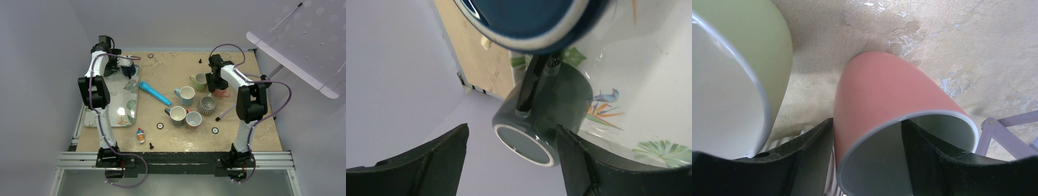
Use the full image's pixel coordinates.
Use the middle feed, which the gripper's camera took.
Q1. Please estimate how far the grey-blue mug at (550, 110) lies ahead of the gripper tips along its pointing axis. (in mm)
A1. Around 17 millimeters.

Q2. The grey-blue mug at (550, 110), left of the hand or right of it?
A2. Right.

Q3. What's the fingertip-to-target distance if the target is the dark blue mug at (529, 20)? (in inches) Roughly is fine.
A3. Around 4 inches.

